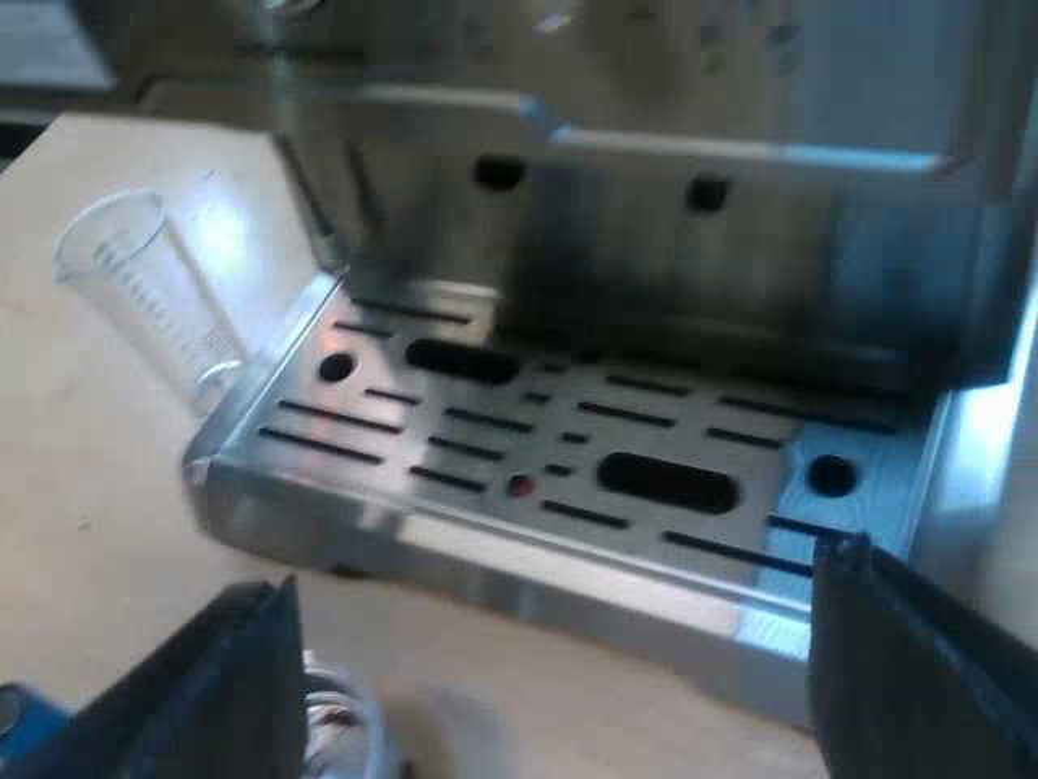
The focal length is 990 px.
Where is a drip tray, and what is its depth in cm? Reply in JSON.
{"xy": [639, 503], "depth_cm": 36.6}
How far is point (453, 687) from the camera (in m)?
0.401
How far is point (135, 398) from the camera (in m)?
0.551
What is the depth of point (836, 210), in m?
0.342
